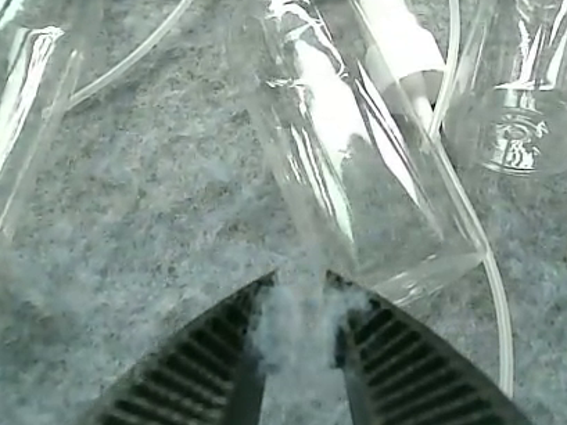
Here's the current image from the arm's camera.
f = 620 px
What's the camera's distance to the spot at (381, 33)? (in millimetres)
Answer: around 189 mm
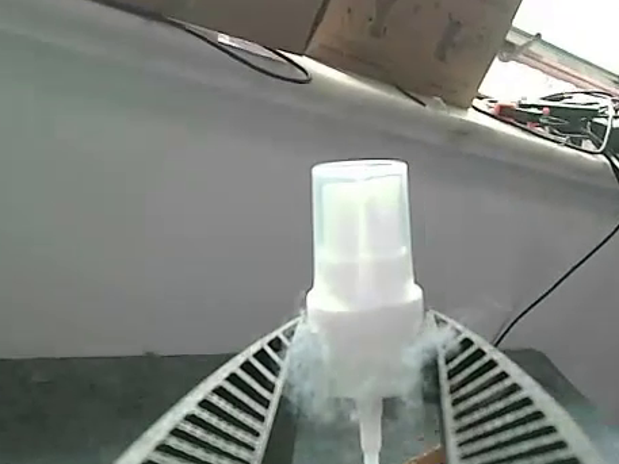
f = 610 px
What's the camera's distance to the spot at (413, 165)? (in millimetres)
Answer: around 554 mm
